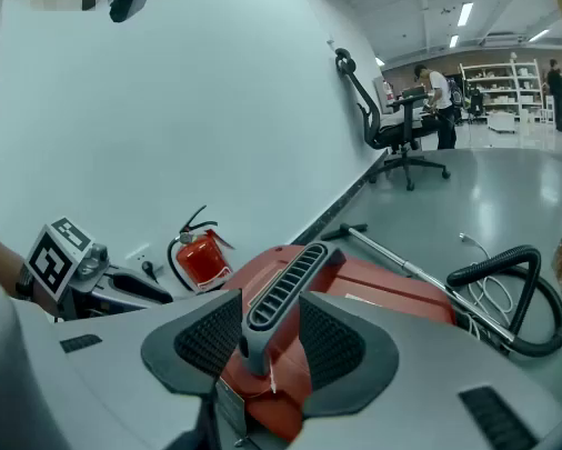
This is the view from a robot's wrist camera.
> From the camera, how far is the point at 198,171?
51.3 cm
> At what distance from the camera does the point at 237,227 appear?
64.5 cm
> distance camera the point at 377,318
7.2 cm
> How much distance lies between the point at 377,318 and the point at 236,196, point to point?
61.2 cm
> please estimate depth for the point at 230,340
9.4 cm
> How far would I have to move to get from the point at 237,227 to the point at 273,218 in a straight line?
18.7 cm
